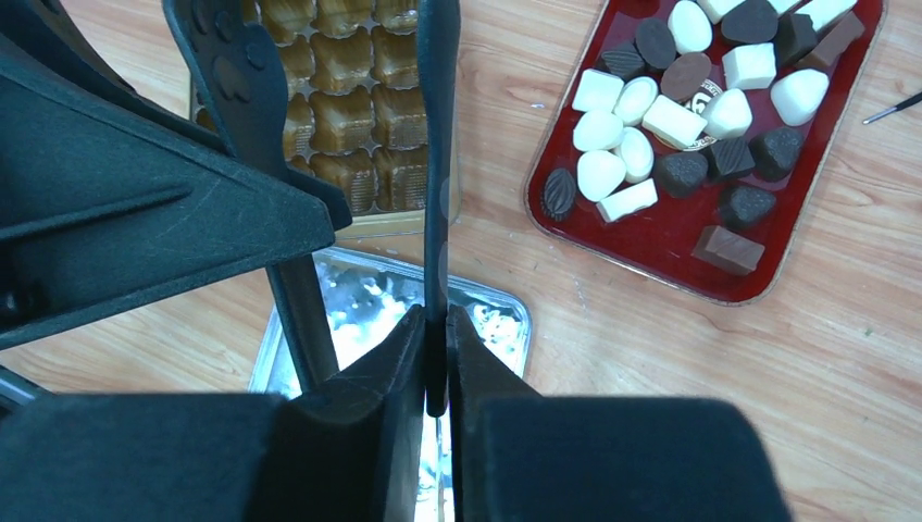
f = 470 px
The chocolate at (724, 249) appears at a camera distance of 0.297m.
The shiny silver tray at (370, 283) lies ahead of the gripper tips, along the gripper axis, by 0.127m.
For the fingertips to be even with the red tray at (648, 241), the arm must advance 0.135m.
